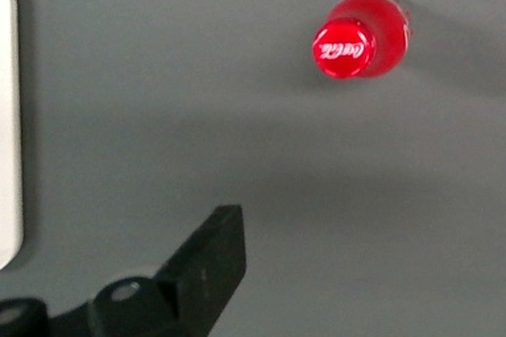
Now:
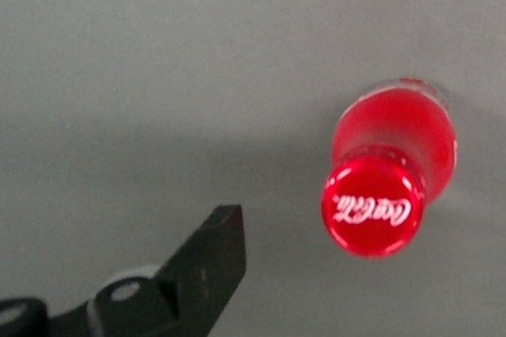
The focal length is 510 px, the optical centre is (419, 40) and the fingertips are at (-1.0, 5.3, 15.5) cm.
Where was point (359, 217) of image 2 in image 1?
[334, 55]
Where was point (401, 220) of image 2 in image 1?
[358, 54]
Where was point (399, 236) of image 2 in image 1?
[359, 65]
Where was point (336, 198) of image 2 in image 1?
[321, 45]
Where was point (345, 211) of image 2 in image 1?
[327, 52]
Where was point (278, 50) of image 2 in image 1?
out of view
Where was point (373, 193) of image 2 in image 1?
[342, 40]
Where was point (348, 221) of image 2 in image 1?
[329, 58]
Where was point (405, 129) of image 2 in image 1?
[364, 12]
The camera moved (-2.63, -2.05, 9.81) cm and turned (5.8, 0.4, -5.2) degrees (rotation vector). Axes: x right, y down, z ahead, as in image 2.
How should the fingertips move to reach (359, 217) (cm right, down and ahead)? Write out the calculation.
Match in image 1: (334, 55)
Lens distortion: small
Corrected for the turn = (334, 55) rotated by (-5.8, -0.4, 5.2) degrees = (326, 99)
Disparity in y = 99 - 217 = -118 px
Pixels from centre = 99 - 40 = 59 px
Depth = (focal length * move down - pixels from centre * move ahead) / disparity = (510 * (-2.05) - 59 * 9.81) / (-118) = (-1045.5 - 578.79) / (-118) = -1624.29 / (-118) = 13.8 cm
Right of the camera = (x - centre x) * depth / focal length = (359 - 419) * 13.8 / 510 = -1.6 cm
Down from the camera = (y - centre y) * depth / focal length = (217 - 40) * 13.8 / 510 = 4.8 cm
Offset = (right, down, depth) - fingertips = (-1.6, 4.8, 13.8) - (-1.0, 5.3, 15.5) = (-0.6, -0.5, -1.7) cm
If I closed now, would that point be between the fingertips? yes
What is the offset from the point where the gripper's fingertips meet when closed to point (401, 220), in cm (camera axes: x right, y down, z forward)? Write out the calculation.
Match in image 1: (358, 54)
Lens distortion: small
Corrected for the turn = (358, 54) rotated by (-5.8, -0.4, 5.2) degrees = (351, 100)
Disparity in y = 100 - 220 = -120 px
Pixels from centre = 100 - 40 = 60 px
Depth = (focal length * move down - pixels from centre * move ahead) / disparity = (510 * (-2.05) - 60 * 9.81) / (-120) = (-1045.5 - 588.6) / (-120) = -1634.1 / (-120) = 13.6 cm
Right of the camera = (x - centre x) * depth / focal length = (401 - 419) * 13.6 / 510 = -0.5 cm
Down from the camera = (y - centre y) * depth / focal length = (220 - 40) * 13.6 / 510 = 4.8 cm
Offset = (right, down, depth) - fingertips = (-0.5, 4.8, 13.6) - (-1.0, 5.3, 15.5) = (0.5, -0.5, -1.9) cm
If I closed now, would that point be between the fingertips? yes
